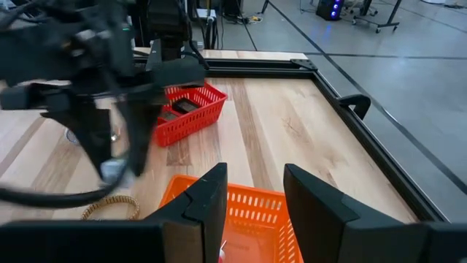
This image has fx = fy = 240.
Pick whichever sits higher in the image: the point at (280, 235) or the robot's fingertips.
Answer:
the robot's fingertips
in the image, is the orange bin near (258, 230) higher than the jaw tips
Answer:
no
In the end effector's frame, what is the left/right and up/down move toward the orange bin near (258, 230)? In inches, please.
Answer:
right 0.8 in, then down 6.5 in
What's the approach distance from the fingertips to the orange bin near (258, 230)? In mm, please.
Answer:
142 mm
